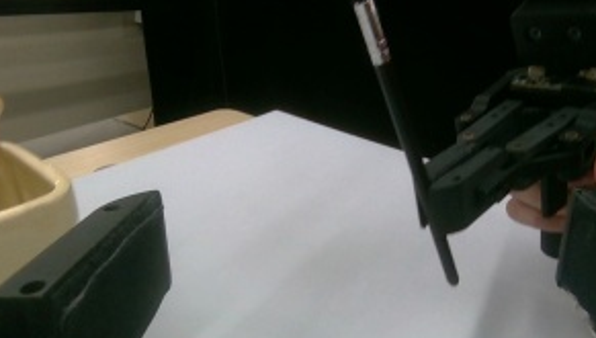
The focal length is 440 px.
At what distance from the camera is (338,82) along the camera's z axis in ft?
4.106

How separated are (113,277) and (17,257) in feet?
0.441

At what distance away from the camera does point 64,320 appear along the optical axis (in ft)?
0.203

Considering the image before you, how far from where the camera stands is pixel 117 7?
1.175 m

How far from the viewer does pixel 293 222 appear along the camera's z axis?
387mm

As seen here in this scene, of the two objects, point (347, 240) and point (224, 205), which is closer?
point (347, 240)

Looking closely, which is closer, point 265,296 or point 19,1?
point 265,296

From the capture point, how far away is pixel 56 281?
0.206 ft

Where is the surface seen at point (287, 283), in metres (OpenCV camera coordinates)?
(-0.007, 0.082, 0.314)

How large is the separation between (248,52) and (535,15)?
1.279m

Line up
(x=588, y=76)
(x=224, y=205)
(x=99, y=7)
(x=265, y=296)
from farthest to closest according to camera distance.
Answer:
(x=99, y=7) → (x=224, y=205) → (x=265, y=296) → (x=588, y=76)

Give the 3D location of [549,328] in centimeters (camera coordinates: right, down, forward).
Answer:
(17.1, 10.9, 28.9)

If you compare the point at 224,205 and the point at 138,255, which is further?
the point at 224,205

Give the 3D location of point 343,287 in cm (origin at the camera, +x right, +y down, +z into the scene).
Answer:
(3.2, 8.5, 31.4)

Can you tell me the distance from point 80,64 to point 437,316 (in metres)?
1.571

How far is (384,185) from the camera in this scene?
46.3cm

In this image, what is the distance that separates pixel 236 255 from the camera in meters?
0.339

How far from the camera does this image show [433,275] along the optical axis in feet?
1.092

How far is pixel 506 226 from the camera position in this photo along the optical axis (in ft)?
1.325

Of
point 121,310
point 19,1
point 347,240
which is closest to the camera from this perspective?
point 121,310

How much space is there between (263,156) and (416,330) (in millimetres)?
277

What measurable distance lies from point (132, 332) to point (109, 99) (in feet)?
5.766

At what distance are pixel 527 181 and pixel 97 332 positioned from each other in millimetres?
175
